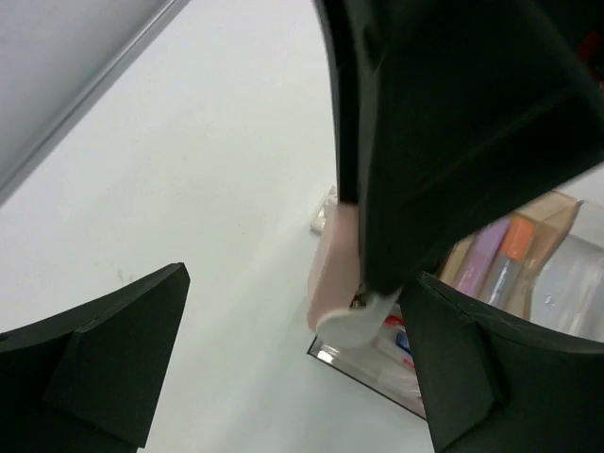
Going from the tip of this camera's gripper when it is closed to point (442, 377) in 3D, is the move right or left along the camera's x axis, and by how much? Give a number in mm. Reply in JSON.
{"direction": "right", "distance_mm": 45}

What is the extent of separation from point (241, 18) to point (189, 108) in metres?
0.154

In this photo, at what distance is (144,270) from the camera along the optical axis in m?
0.454

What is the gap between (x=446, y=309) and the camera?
9.8cm

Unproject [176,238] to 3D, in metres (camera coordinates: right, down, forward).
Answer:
(-0.161, 0.014, 0.458)

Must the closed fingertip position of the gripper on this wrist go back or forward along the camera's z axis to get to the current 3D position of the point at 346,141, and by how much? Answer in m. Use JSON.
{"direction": "back", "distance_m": 0.026}

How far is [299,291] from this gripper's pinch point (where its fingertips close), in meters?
0.273

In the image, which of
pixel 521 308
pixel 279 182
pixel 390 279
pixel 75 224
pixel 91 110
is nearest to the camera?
pixel 390 279

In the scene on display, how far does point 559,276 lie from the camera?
378mm

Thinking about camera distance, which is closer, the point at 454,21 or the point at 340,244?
the point at 454,21

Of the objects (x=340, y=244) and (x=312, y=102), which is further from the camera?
(x=312, y=102)

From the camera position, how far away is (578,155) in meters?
0.081

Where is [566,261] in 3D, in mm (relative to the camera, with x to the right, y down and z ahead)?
(271, 36, 380)

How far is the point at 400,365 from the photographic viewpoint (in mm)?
378

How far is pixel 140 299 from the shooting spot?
11.0 cm

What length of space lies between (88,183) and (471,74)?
1.757ft

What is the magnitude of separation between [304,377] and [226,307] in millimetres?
118

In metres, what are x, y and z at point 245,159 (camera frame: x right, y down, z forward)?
(-0.076, -0.085, 0.469)

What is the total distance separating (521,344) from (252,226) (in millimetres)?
394

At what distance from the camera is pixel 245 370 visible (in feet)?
1.329

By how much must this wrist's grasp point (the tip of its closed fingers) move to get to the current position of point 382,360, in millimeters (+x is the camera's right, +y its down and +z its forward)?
(87, 121, 234)

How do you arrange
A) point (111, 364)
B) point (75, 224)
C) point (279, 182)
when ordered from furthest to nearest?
point (75, 224) → point (279, 182) → point (111, 364)

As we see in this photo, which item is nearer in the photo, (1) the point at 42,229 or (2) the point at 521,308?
(2) the point at 521,308

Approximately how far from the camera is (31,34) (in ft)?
1.581

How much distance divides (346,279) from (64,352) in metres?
0.087

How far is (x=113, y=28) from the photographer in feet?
1.820

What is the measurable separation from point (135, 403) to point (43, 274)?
1.534ft
